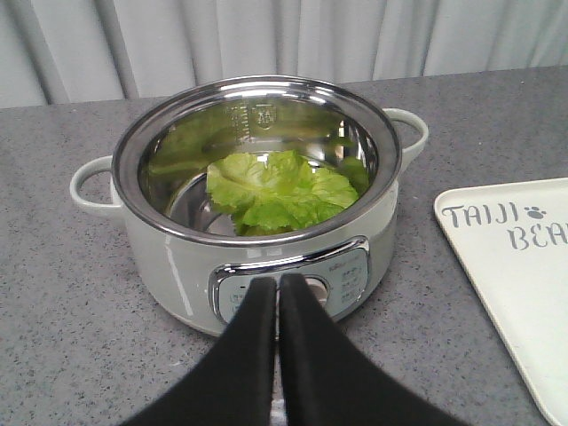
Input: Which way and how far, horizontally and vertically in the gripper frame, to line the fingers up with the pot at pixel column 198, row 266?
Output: 1.9 in left / 3.3 in down
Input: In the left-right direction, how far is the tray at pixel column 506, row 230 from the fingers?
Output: 9.6 in right
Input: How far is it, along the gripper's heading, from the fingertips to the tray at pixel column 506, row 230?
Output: 11.9 in
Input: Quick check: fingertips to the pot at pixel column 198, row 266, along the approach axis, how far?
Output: 6.3 in
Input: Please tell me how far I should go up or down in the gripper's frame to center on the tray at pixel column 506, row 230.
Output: 5.1 in down
